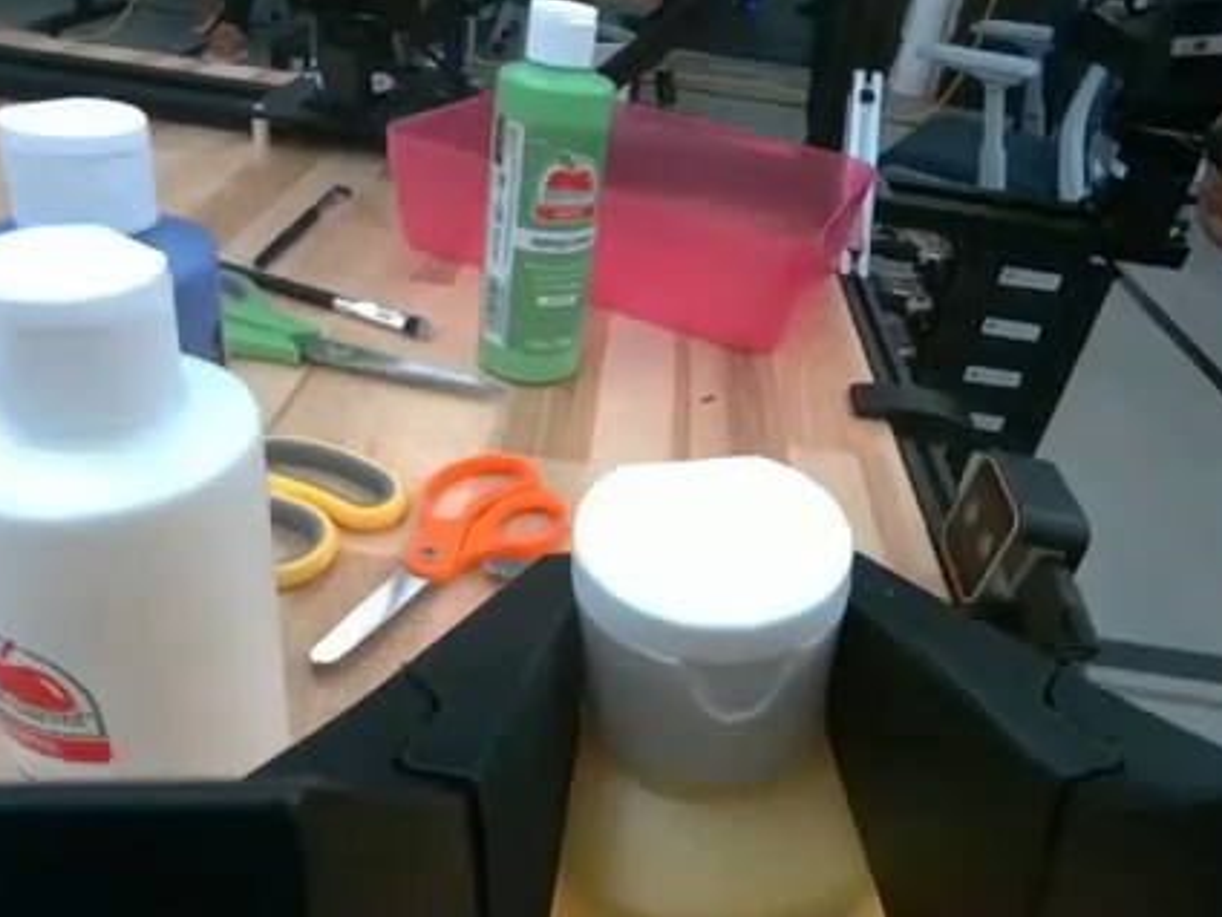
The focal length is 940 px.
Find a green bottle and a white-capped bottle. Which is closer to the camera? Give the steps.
Green bottle: at (554, 96), depth ≈ 37.6 cm
White-capped bottle: at (716, 855), depth ≈ 9.0 cm
Compare the depths: 9.0 < 37.6
Answer: white-capped bottle
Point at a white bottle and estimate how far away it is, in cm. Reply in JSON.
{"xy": [87, 457], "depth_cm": 13.3}
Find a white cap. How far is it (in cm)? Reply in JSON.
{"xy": [70, 139], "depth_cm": 17.9}
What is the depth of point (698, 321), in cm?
50.4
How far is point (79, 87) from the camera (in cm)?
70.6
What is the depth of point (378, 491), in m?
0.356
